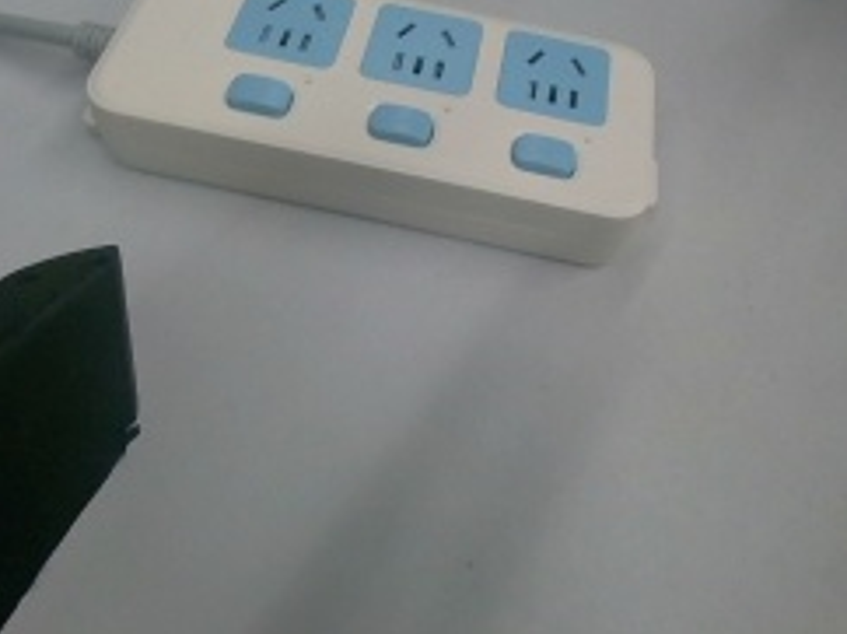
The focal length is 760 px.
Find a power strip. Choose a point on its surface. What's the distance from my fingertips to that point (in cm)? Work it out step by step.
Where the fingertips would meet: pixel (495, 271), depth: about 11.4 cm
Power strip: pixel (439, 120), depth: about 22.4 cm
Forward = object depth - fingertip depth = 22.4 - 11.4 = 11.0 cm
Right of the fingertips: about -0.7 cm
Down from the fingertips: about -3.7 cm
Total distance = sqrt(forward^2 + right^2 + down^2) = sqrt(11.0^2 + (-0.7)^2 + (-3.7)^2) = 11.6 cm
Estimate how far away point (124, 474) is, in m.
0.189
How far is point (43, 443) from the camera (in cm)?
7.2
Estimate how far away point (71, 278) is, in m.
0.080
